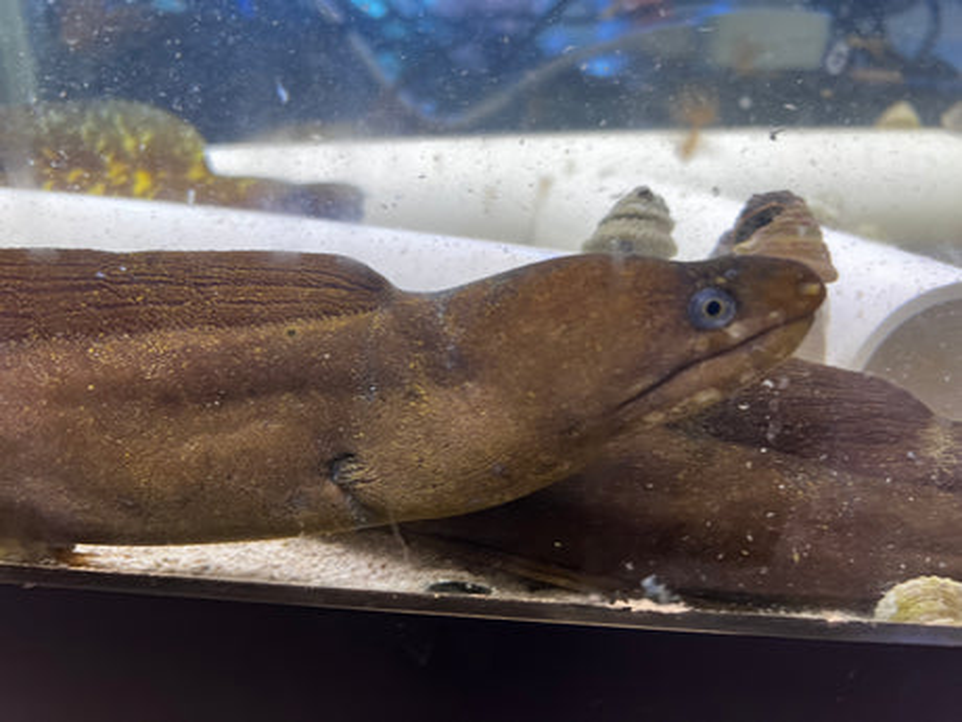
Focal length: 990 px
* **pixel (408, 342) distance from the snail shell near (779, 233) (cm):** 10.3
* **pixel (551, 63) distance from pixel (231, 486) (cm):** 14.1
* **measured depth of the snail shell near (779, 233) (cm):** 26.3
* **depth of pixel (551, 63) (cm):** 27.1
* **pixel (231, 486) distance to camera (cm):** 24.3
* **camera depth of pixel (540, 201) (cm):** 27.8
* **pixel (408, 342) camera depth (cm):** 24.7
